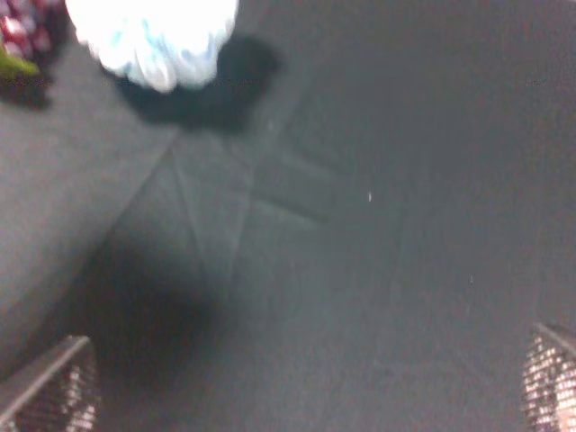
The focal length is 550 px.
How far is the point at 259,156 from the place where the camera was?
0.457m

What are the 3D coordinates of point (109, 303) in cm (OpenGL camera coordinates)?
(-12.5, -6.0, -38.1)

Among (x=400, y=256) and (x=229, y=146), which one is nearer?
(x=400, y=256)

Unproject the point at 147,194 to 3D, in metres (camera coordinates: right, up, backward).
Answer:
(-0.112, 0.017, -0.432)

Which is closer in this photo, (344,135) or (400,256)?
(400,256)

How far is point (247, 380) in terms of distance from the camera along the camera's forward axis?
1.160ft

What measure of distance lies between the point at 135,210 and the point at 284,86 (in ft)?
0.587

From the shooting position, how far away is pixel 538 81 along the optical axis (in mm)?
511

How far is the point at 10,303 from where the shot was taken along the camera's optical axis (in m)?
0.380

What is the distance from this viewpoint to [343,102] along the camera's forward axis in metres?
0.492

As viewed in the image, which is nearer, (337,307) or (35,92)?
(337,307)

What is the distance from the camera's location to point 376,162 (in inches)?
17.93

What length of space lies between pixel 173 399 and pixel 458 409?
0.179m

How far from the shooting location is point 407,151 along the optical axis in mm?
462

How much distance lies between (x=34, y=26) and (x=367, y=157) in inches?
12.50

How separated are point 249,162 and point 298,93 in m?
0.091

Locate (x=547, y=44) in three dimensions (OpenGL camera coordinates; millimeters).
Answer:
(251, 168, -540)

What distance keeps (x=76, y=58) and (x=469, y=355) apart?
0.422m

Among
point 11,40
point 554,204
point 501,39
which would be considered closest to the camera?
point 554,204

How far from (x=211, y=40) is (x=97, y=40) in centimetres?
9.4

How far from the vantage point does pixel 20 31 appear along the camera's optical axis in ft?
1.573

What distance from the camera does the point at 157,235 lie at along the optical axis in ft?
1.352

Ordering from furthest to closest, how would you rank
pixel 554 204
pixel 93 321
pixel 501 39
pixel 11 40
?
pixel 501 39 > pixel 11 40 > pixel 554 204 > pixel 93 321
